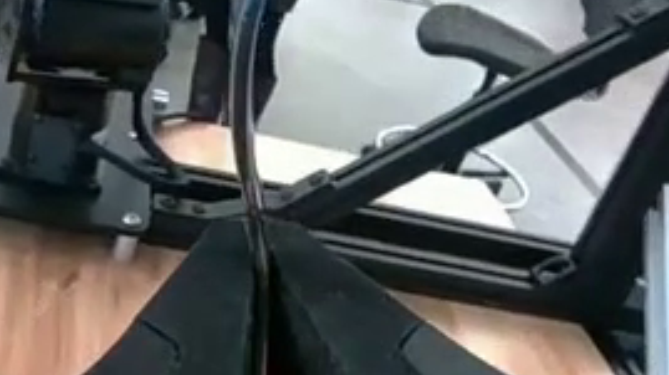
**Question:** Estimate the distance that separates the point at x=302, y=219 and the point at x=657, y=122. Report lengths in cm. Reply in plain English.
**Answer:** Between the point at x=302, y=219 and the point at x=657, y=122, the distance is 21.8 centimeters.

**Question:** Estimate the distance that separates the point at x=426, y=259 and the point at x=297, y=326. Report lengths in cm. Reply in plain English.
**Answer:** Between the point at x=426, y=259 and the point at x=297, y=326, the distance is 47.5 centimeters.

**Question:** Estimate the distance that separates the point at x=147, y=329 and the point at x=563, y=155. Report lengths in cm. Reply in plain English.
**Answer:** Between the point at x=147, y=329 and the point at x=563, y=155, the distance is 318.7 centimeters.

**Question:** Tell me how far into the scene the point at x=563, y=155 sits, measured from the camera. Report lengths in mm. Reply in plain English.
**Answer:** In this image, the depth of the point at x=563, y=155 is roughly 3146 millimeters.

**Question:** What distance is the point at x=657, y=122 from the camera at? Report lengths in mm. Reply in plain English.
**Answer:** In camera coordinates, the point at x=657, y=122 has a depth of 516 millimeters.

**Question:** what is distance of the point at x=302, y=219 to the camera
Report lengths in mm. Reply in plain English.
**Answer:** The point at x=302, y=219 appears at a camera distance of 500 millimeters.

